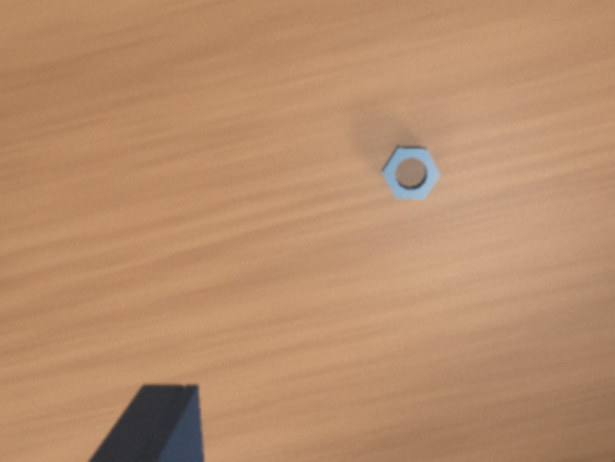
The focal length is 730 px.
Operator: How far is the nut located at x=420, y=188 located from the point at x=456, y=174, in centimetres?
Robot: 1.3 centimetres
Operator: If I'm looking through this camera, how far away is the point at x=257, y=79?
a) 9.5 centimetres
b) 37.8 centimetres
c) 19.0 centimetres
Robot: c)
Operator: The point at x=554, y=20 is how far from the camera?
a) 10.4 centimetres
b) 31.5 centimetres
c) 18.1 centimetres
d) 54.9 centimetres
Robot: c)
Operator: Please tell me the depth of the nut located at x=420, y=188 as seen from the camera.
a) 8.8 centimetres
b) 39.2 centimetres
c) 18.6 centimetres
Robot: c)
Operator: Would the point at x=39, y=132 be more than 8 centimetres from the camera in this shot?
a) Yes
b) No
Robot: a)
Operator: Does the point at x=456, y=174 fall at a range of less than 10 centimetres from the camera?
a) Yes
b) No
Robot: b)
